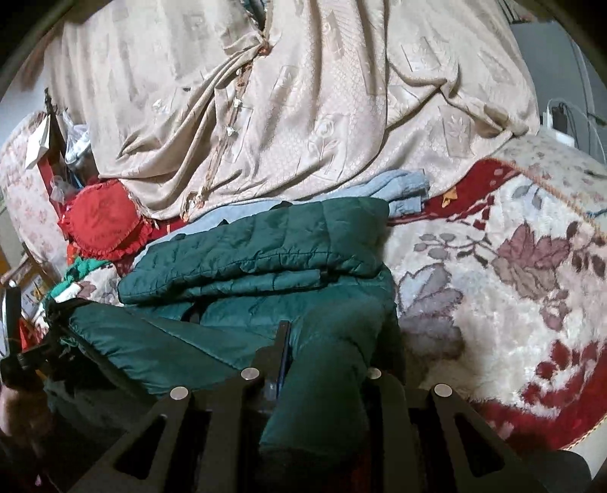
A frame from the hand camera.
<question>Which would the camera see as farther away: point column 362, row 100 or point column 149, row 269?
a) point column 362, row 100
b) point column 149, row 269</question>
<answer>a</answer>
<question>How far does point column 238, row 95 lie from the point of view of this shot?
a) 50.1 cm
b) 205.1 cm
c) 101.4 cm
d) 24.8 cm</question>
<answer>a</answer>
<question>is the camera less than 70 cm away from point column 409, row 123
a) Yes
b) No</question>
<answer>a</answer>
